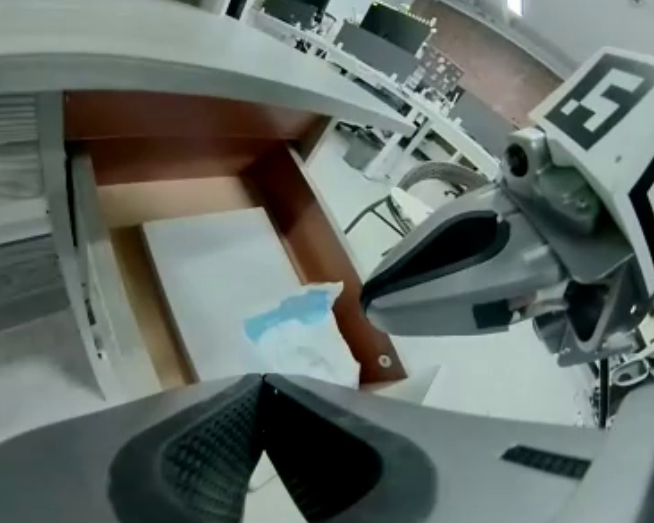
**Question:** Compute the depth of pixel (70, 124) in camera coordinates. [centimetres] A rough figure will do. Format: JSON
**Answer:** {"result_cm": 8}

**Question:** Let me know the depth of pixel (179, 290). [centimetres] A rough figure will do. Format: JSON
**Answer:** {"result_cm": 16}

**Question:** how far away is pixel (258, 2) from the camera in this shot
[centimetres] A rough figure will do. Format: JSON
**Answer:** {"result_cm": 223}

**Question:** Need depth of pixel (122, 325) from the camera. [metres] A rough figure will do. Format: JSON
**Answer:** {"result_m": 0.09}

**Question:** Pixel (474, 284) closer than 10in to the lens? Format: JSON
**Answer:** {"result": true}

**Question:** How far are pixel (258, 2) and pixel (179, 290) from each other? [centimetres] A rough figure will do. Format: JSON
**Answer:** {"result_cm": 363}

